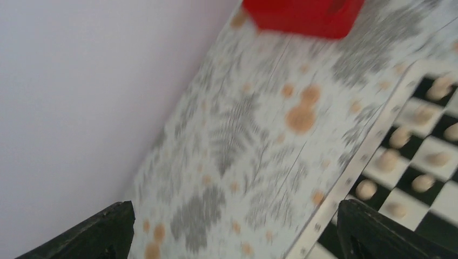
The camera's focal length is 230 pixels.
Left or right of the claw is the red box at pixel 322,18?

Right

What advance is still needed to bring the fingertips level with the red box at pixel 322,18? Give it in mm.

306 millimeters

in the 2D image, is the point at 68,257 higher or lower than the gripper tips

Lower

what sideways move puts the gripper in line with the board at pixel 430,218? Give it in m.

0.217 meters to the right

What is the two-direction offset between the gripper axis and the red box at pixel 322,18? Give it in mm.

129 millimeters to the right; 75 millimeters up

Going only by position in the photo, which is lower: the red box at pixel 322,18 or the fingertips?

The fingertips

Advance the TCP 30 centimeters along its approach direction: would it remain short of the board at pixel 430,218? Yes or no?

No

